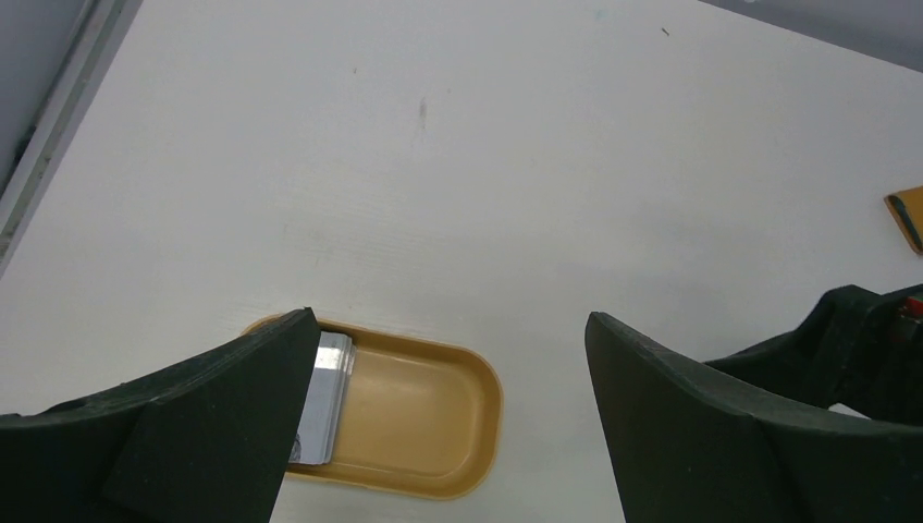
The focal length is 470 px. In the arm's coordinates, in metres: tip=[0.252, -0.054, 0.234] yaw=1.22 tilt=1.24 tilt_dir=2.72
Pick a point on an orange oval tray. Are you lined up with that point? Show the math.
Orange oval tray: pixel (493, 405)
Going straight down, the gripper lands at: (401, 385)
Gap right in the image ≈ 0.070 m
Gap up in the image ≈ -0.014 m
Image right, in the arm's axes = (cos(yaw), sin(yaw)) = (cos(1.22), sin(1.22)) = (0.344, 0.939)
Image up, in the arm's axes = (-sin(yaw), cos(yaw)) = (-0.939, 0.344)
Move = gap right × image right + gap up × image up = 0.070 × (0.344, 0.939) + (-0.014) × (-0.939, 0.344) = (0.037, 0.061) m
Goal = tip + move = (0.252, -0.054) + (0.037, 0.061) = (0.289, 0.007) m
Distance to move = √(0.037² + 0.061²) = 0.071 m
Lined up (within 0.02 m)? 0.071 ≥ 0.02, so no
